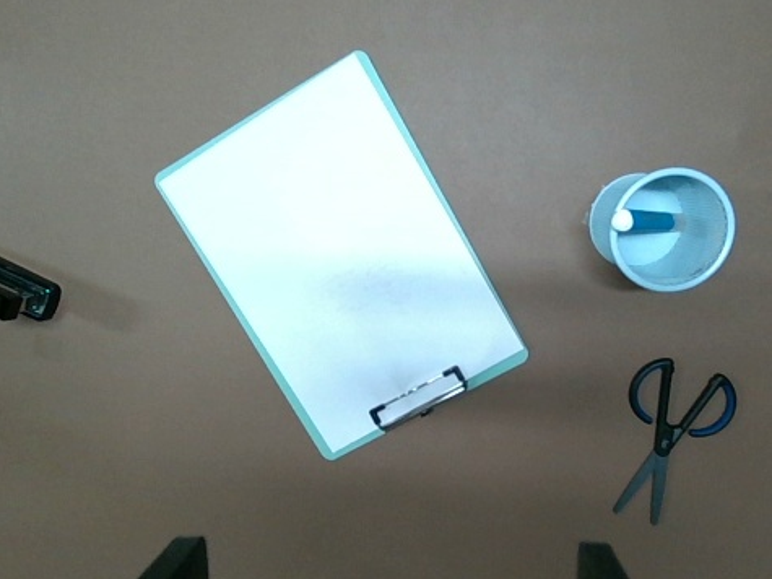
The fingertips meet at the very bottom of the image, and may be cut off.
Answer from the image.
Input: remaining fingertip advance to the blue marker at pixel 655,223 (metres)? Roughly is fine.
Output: 0.33 metres
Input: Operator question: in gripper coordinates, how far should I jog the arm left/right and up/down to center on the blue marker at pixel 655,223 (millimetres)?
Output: right 180 millimetres, up 102 millimetres
